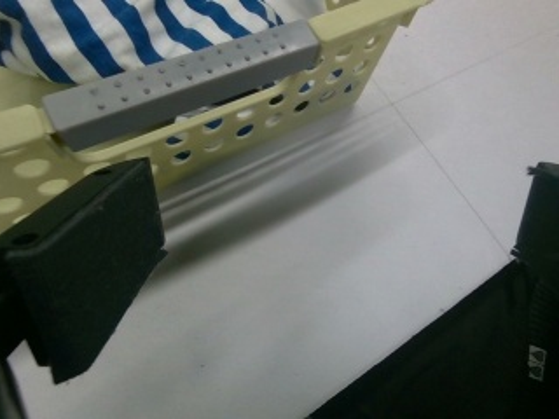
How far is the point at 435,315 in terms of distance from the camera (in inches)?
6.75

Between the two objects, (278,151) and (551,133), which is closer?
(278,151)

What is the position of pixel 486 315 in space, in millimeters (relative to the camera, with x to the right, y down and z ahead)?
(100, 51, 174)

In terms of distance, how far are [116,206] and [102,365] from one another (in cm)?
10.7

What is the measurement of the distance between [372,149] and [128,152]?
0.124 m

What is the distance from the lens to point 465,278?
18.0 centimetres

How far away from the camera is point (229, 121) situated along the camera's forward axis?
0.159 meters

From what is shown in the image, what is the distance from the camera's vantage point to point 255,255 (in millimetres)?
175

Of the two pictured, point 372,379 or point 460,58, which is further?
point 460,58

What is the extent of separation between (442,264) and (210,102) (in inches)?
5.31

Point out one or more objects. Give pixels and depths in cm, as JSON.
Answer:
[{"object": "striped cloth", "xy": [109, 30], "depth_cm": 15.6}]

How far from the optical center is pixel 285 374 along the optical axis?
0.516ft

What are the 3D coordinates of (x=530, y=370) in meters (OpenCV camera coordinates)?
(0.117, 0.075, 0.165)

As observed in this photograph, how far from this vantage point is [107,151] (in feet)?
0.401

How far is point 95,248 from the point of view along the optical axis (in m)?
0.071

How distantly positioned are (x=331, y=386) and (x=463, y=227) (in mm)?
104

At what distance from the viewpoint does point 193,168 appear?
0.592ft
